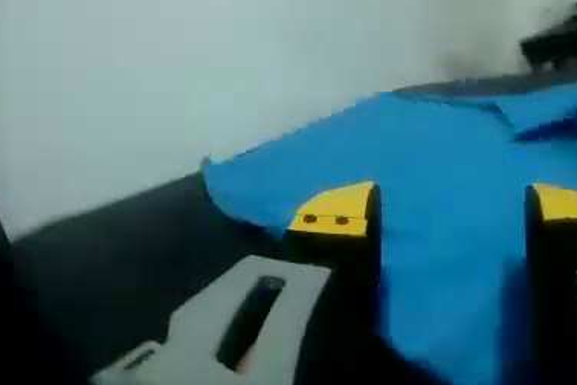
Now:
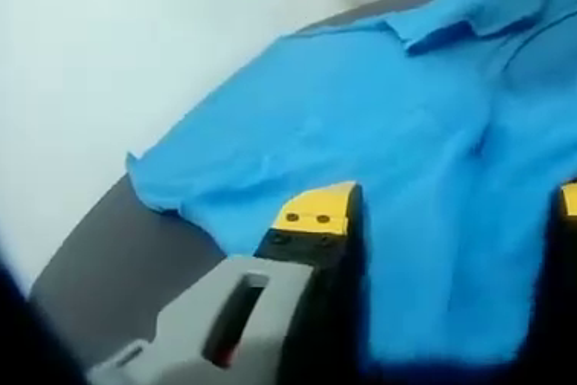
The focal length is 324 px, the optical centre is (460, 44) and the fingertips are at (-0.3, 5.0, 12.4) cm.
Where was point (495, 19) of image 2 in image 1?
out of view
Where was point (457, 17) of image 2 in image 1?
[566, 113]
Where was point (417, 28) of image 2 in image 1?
[526, 117]
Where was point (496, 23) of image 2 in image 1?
out of view
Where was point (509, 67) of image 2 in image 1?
out of view
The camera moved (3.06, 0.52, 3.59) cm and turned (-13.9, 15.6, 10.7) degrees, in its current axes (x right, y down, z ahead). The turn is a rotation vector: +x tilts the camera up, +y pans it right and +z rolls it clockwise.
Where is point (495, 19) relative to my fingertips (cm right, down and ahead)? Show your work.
In image 1: out of view, so can't triangulate
Depth ≈ 30.2 cm
Right of the camera = (x − centre x) × depth / focal length = (495 − 460) × 30.2 / 324 = 3.3 cm
Down from the camera = (y − centre y) × depth / focal length = (19 − 44) × 30.2 / 324 = -2.3 cm
From the fingertips = (right, down, depth) − fingertips = (3.3, -2.3, 30.2) − (-0.3, 5.0, 12.4) = (3.6, -7.3, 17.8) cm
Between the fingers? no
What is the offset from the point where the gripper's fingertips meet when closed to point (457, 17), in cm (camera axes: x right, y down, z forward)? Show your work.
In image 1: (566, 113)
Lens distortion: too large to triangulate
Depth ≈ 32.2 cm
Right of the camera = (x − centre x) × depth / focal length = (457 − 460) × 32.2 / 324 = -0.3 cm
Down from the camera = (y − centre y) × depth / focal length = (17 − 44) × 32.2 / 324 = -2.7 cm
From the fingertips = (right, down, depth) − fingertips = (-0.3, -2.7, 32.2) − (-0.3, 5.0, 12.4) = (0.0, -7.7, 19.8) cm
Between the fingers? no
